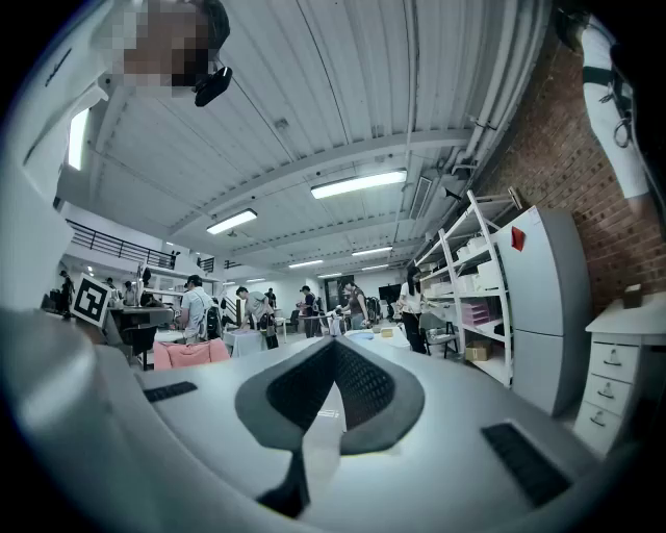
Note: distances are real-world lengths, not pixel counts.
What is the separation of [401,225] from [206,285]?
565.2cm

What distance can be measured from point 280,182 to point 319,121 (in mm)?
942

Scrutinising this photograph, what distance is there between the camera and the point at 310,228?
381.9 cm

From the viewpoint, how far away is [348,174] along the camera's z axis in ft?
7.241

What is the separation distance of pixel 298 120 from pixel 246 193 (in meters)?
1.259

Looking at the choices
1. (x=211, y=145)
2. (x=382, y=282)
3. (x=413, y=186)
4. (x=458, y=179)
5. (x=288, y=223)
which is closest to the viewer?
(x=211, y=145)

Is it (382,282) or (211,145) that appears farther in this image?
(382,282)

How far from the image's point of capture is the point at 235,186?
2.120 m

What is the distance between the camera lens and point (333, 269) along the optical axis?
527.0cm

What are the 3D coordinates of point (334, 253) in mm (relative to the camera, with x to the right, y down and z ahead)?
(-58, -203, 5287)

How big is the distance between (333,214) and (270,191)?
1.418 m

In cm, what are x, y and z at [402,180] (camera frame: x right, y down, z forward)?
(85.5, -102.4, 183.2)

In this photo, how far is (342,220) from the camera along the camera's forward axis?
141.64 inches

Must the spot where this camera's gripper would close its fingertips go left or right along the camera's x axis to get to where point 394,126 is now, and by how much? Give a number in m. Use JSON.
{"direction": "right", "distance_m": 0.693}

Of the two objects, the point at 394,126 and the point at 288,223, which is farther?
the point at 288,223

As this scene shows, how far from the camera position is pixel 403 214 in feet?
11.020

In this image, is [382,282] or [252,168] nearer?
[252,168]

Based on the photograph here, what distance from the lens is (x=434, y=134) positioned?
1407 mm

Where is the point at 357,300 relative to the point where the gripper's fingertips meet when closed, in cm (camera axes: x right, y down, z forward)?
(38.6, 68.0, 264.3)

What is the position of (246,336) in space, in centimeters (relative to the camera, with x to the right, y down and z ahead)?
(-179.7, 154.3, 269.9)

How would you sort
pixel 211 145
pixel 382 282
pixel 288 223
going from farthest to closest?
pixel 382 282, pixel 288 223, pixel 211 145

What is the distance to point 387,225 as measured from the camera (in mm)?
3918

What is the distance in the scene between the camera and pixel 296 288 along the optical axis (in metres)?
5.337

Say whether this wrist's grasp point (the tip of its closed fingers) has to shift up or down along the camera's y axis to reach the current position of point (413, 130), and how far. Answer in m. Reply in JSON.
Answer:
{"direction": "up", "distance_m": 1.618}

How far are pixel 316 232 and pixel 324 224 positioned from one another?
30.7 cm

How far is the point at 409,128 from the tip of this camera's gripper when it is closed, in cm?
198.9

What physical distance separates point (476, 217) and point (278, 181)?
2531 millimetres
